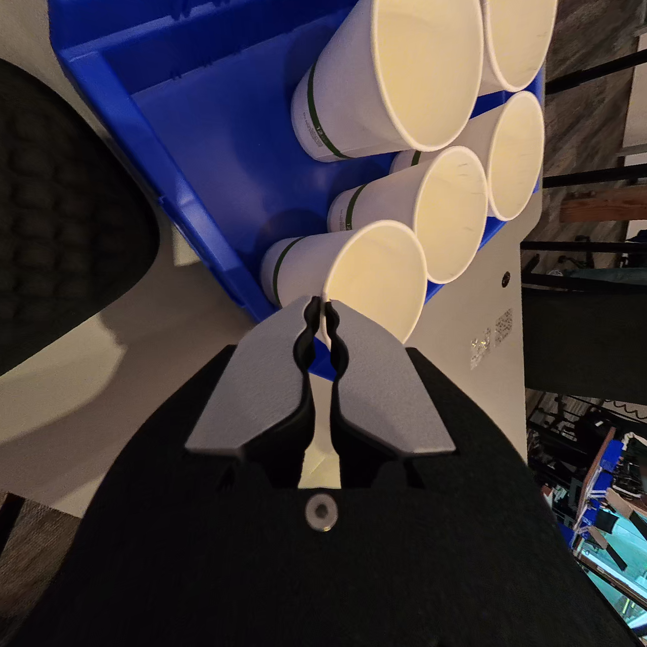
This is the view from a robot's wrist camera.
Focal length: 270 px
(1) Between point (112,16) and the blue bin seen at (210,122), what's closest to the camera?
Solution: Point (112,16).
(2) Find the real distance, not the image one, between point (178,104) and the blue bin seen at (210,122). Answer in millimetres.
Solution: 20 mm.
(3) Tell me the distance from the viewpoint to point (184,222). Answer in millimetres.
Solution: 154 mm.
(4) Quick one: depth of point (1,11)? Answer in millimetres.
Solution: 131 mm.
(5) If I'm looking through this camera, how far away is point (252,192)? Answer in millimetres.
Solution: 213 mm.
